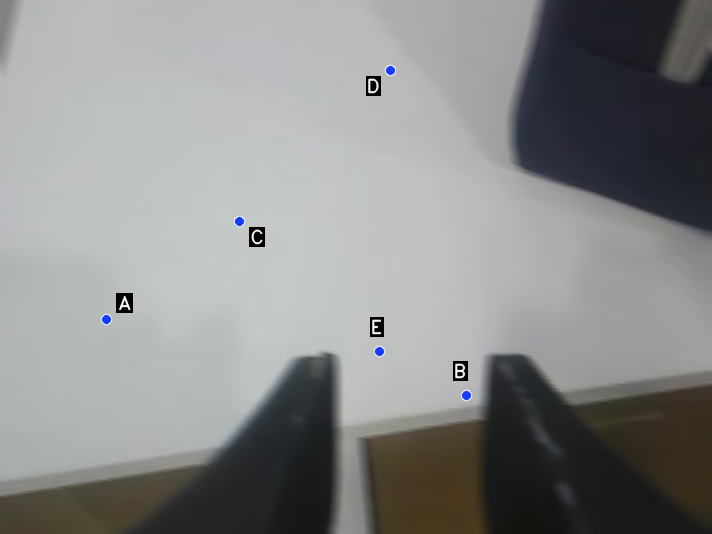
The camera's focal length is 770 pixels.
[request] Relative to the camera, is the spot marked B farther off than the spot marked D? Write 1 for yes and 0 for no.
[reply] 0
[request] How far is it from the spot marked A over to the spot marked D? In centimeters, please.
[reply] 21 cm
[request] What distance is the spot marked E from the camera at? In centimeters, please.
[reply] 37 cm
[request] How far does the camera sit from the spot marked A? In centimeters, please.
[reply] 39 cm
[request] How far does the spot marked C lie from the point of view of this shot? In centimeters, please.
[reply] 41 cm
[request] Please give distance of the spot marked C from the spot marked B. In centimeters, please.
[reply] 15 cm
